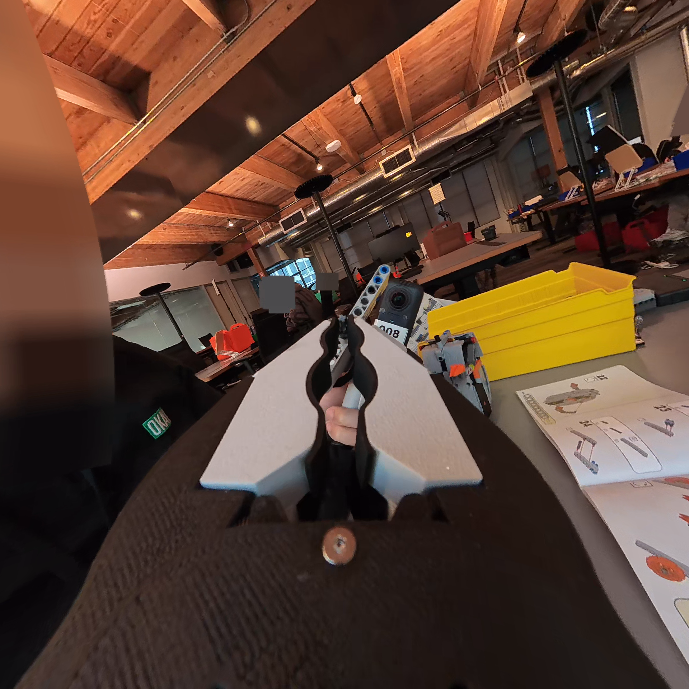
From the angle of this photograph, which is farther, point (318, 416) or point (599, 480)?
point (599, 480)

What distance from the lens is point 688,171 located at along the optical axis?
185.2 cm

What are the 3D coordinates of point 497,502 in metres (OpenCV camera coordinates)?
(0.032, 0.033, 0.060)

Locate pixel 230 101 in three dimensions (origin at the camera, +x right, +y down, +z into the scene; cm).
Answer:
(-105.5, -225.2, 267.7)

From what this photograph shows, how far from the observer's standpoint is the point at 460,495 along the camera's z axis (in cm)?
6.2

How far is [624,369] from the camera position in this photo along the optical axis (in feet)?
1.190

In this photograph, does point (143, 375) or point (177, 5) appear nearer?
point (143, 375)

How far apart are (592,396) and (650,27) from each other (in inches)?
303.69

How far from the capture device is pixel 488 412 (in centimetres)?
38.3

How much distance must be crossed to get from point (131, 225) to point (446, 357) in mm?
4684

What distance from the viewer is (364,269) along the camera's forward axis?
14.973 feet

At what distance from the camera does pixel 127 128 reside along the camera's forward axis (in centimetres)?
301.8

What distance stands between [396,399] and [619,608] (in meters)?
0.222

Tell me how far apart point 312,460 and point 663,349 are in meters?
0.510

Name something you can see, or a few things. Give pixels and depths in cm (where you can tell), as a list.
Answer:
- beam [371,289]
- open instruction booklet [615,429]: 26.5 cm
- yellow bin [540,324]: 41.0 cm

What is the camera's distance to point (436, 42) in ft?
13.350

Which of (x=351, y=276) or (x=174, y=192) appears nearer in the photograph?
(x=351, y=276)

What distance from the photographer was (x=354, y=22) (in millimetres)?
2237
